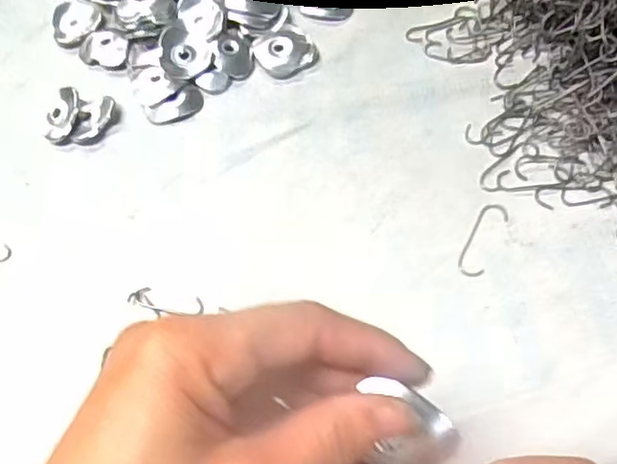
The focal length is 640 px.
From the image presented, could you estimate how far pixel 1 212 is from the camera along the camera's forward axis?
38.1 cm

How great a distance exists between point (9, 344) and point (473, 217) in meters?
0.269

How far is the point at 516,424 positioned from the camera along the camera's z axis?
319 millimetres

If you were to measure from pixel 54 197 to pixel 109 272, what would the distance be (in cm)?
6.3

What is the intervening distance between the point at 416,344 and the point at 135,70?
249 mm

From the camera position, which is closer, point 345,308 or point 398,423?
point 398,423

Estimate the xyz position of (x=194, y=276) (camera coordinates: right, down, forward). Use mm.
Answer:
(-63, 25, 356)

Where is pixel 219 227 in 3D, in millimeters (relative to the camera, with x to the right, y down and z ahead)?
(-51, -2, 367)

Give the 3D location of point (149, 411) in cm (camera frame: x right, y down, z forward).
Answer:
(-3.9, 4.4, 15.6)

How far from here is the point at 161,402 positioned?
0.514 ft

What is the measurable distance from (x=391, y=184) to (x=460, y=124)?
2.37 inches

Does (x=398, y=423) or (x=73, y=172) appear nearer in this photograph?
(x=398, y=423)

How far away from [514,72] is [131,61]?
9.77 inches

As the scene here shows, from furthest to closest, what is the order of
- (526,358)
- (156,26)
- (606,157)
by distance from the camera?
(156,26)
(606,157)
(526,358)

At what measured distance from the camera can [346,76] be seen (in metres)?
0.409

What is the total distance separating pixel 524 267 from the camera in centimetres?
35.4

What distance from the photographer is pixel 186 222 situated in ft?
1.214

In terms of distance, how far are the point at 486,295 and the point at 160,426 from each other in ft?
0.774

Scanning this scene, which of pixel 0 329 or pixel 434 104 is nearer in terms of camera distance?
pixel 0 329

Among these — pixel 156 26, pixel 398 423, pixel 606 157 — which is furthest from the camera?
pixel 156 26

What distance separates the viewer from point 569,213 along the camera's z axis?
36.7 cm

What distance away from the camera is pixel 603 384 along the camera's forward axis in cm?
32.3

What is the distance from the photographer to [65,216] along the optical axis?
37.8 cm
